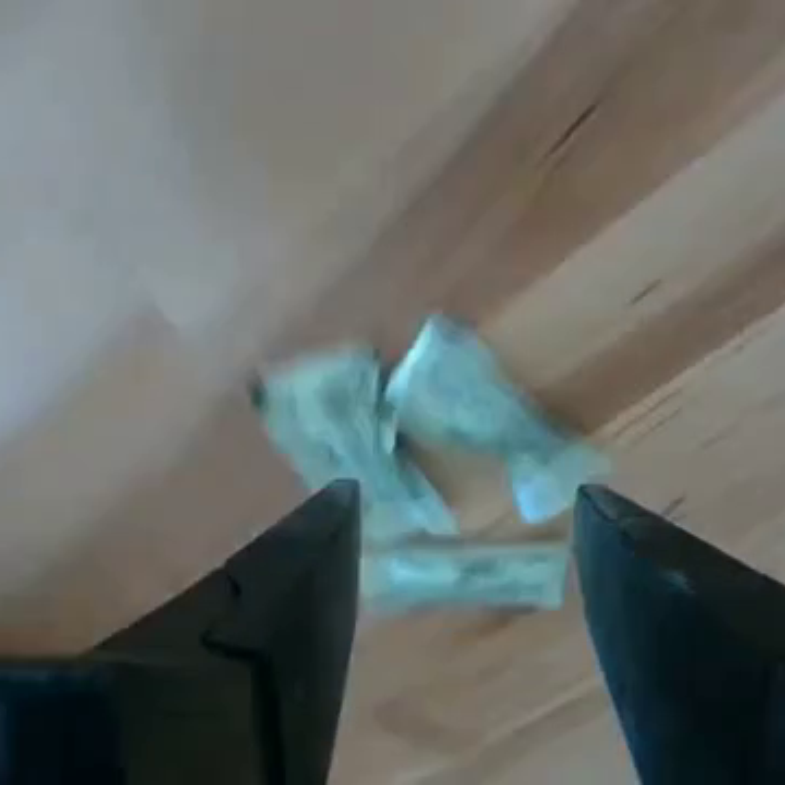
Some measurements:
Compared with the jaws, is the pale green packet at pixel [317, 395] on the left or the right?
Left.
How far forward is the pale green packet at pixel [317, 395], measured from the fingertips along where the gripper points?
0.070 m.
